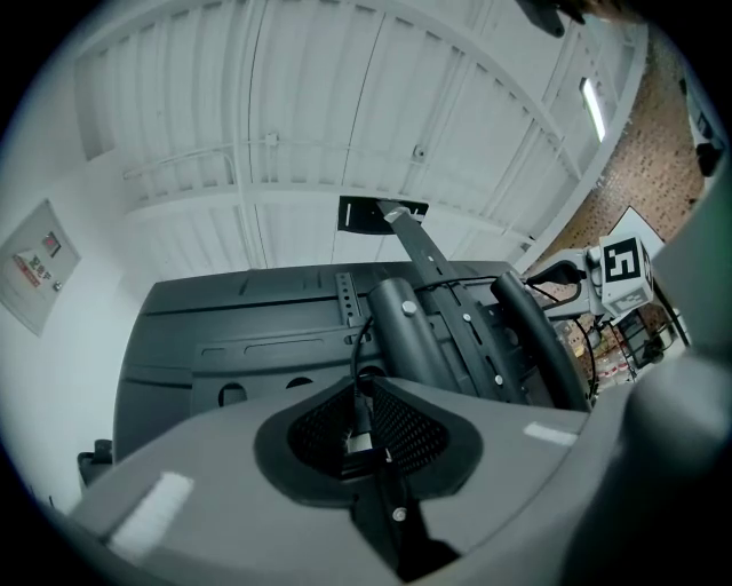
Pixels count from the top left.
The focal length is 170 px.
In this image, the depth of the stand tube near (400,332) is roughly 5.6 in.
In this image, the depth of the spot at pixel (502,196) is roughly 66.9 in.
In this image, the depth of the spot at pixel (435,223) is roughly 73.8 in.
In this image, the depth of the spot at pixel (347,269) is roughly 15.3 in.
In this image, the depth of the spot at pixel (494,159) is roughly 51.4 in.
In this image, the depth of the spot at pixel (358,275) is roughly 14.8 in.
